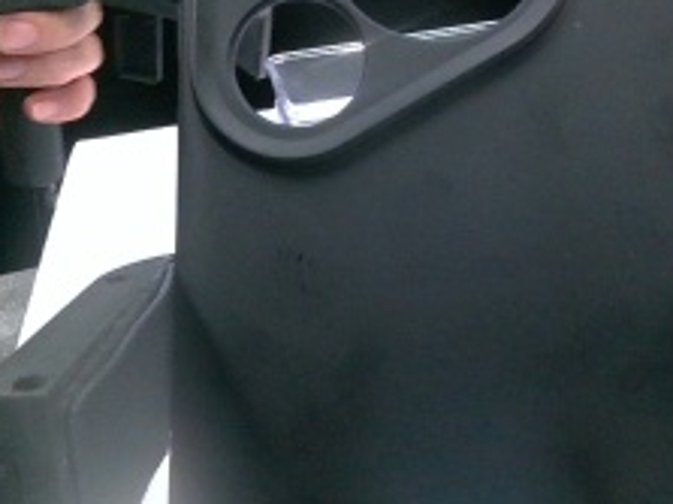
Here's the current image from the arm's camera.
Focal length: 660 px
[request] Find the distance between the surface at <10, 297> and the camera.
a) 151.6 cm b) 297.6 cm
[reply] a
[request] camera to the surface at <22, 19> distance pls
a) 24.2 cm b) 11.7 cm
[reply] a
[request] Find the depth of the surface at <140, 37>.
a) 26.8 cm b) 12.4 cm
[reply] a
